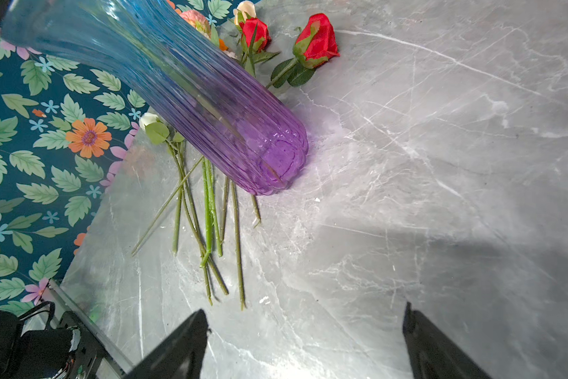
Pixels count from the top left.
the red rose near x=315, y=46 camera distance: 296 millimetres.
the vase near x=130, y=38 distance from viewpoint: 147 millimetres.
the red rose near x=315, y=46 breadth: 57 millimetres.
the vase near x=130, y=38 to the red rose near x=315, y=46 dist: 215 millimetres.
